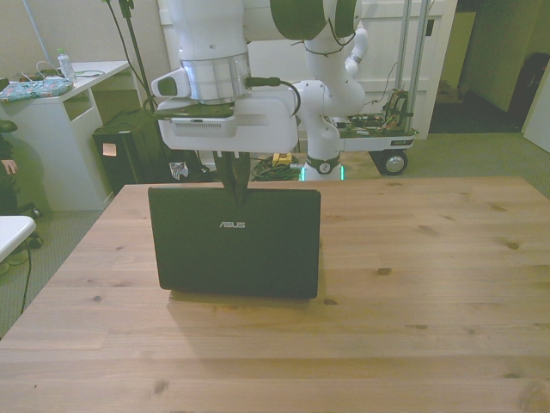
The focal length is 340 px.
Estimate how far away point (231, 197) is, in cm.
52.7
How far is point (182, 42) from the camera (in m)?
0.394
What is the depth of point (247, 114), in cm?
43.9
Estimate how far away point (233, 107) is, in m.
0.434
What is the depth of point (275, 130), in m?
0.436
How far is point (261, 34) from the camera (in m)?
0.447
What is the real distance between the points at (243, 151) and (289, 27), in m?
0.168
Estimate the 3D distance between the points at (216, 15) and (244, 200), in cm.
25.8
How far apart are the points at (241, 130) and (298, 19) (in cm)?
15.1
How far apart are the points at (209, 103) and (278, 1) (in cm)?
14.6
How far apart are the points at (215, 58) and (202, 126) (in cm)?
10.3
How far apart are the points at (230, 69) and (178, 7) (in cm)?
8.2
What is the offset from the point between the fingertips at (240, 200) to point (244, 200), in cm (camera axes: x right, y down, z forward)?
0.8, -0.1, -0.8
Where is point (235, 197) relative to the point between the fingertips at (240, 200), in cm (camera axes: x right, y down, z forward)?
-0.6, -0.5, -1.2
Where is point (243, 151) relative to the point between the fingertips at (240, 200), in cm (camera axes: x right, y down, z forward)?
1.2, -6.8, -6.4
